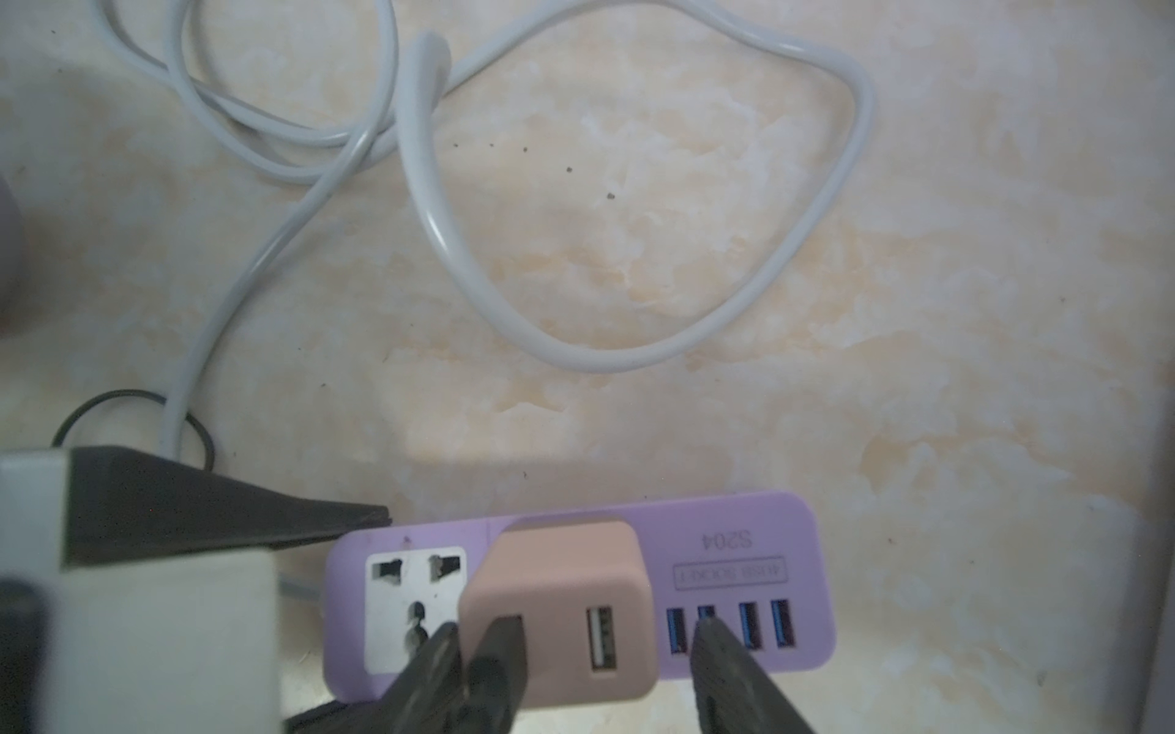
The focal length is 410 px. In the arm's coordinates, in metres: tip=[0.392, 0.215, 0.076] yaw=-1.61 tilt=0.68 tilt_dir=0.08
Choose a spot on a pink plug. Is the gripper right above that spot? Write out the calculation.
Pink plug: at (560, 572)
Going straight down, the gripper lands at: (584, 619)
Gap right in the picture ≈ -0.004 m
Gap up in the picture ≈ 0.013 m
Picture right, in the arm's axes = (cos(yaw), sin(yaw)) = (cos(-1.61), sin(-1.61)) = (-0.039, -0.999)
Picture up, in the arm's axes = (-sin(yaw), cos(yaw)) = (0.999, -0.039)
Move = gap right × picture right + gap up × picture up = -0.004 × (-0.039, -0.999) + 0.013 × (0.999, -0.039) = (0.013, 0.003) m
Goal = tip + move = (0.392, 0.215) + (0.013, 0.003) = (0.405, 0.218) m
Length of the move = √(0.013² + 0.003²) = 0.013 m
Lined up (within 0.02 m)? 0.013 < 0.02, so yes
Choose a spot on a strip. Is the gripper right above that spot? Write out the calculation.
Strip: at (732, 572)
Going straight down, the gripper lands at: (584, 619)
Gap right in the picture ≈ 0.039 m
Gap up in the picture ≈ 0.007 m
Picture right, in the arm's axes = (cos(yaw), sin(yaw)) = (cos(-1.61), sin(-1.61)) = (-0.039, -0.999)
Picture up, in the arm's axes = (-sin(yaw), cos(yaw)) = (0.999, -0.039)
Move = gap right × picture right + gap up × picture up = 0.039 × (-0.039, -0.999) + 0.007 × (0.999, -0.039) = (0.005, -0.039) m
Goal = tip + move = (0.392, 0.215) + (0.005, -0.039) = (0.397, 0.176) m
Length of the move = √(0.005² + (-0.039)²) = 0.039 m
Lined up (within 0.02 m)? 0.039 ≥ 0.02, so no
